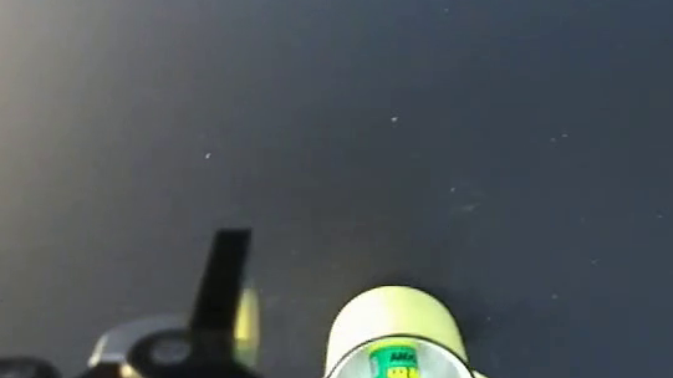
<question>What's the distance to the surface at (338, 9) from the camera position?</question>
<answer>roughly 55.3 centimetres</answer>
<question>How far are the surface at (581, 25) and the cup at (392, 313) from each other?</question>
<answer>roughly 21.0 centimetres</answer>
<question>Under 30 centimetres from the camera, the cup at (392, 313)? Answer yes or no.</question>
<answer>no</answer>
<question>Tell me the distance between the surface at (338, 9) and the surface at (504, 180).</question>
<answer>roughly 15.2 centimetres</answer>
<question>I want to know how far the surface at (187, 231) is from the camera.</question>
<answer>roughly 59.8 centimetres</answer>
